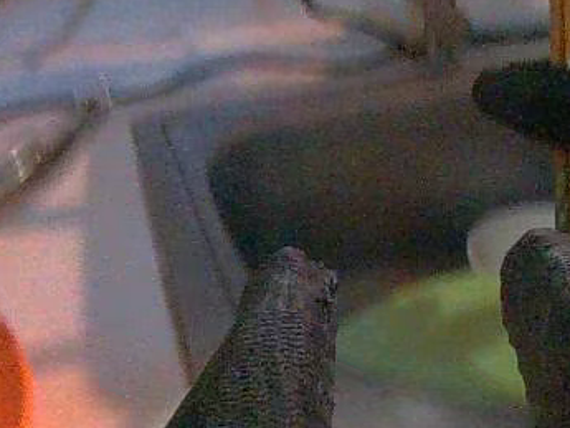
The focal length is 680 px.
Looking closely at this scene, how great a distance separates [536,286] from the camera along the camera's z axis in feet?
0.286

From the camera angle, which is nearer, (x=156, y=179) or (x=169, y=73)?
(x=156, y=179)

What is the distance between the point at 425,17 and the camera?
51.8 cm

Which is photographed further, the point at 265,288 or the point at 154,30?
the point at 154,30

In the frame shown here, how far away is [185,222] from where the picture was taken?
33.1 cm

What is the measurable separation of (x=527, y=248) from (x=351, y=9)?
0.489m

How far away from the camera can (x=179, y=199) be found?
0.358m

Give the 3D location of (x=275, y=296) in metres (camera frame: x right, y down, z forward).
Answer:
(-0.001, 0.011, 0.087)

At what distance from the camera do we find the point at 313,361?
0.076 m

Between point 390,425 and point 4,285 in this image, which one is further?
point 4,285

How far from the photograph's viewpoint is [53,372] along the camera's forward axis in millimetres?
235

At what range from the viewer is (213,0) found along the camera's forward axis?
0.524 metres

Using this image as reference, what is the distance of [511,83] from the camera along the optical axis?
22.3cm

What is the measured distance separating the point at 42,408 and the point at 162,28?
36.6 centimetres

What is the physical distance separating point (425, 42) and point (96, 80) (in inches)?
10.17

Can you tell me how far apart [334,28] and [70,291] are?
1.130 ft

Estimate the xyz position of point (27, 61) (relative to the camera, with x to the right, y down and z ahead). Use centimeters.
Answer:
(-18.2, -10.8, 50.4)

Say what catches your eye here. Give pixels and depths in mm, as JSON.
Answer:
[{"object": "green plate", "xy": [438, 328], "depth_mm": 424}]
